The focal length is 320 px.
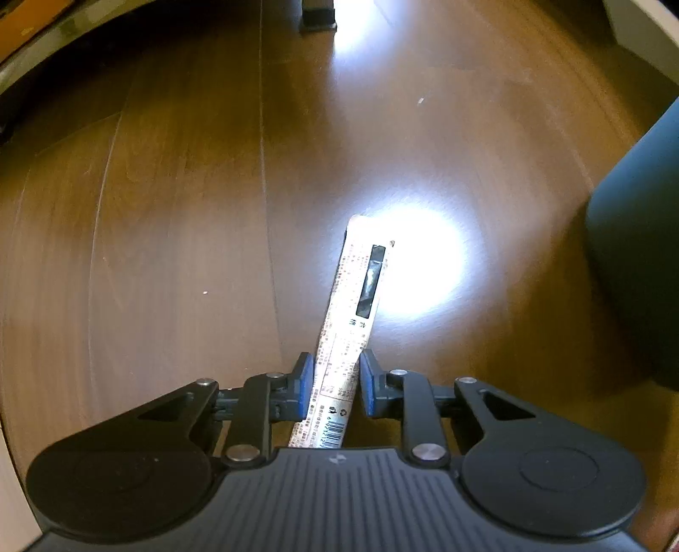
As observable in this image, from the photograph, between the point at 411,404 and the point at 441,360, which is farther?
the point at 441,360

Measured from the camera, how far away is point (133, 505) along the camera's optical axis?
0.04 metres

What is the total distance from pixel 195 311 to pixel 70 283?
0.13 meters

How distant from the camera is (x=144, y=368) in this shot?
0.17 meters

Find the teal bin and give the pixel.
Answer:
(637, 263)

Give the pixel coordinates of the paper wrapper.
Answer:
(352, 314)

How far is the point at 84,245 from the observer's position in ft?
0.64

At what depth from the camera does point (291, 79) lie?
0.23 metres

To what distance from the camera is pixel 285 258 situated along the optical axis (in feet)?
0.62

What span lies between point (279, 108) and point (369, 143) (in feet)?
0.26

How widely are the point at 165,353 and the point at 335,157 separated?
17.2cm

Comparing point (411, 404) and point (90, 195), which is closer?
point (411, 404)

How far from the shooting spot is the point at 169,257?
0.626 feet

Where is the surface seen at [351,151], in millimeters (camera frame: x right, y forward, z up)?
(10, 209, 92)

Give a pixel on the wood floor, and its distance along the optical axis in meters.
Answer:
[170,212], 0.199 meters

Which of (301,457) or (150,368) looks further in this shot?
(150,368)

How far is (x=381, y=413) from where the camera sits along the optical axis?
0.330ft

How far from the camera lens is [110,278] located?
0.19 meters

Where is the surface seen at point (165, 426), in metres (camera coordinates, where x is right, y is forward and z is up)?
(-0.043, 0.065, -0.036)

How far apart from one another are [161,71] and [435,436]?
1.243 ft
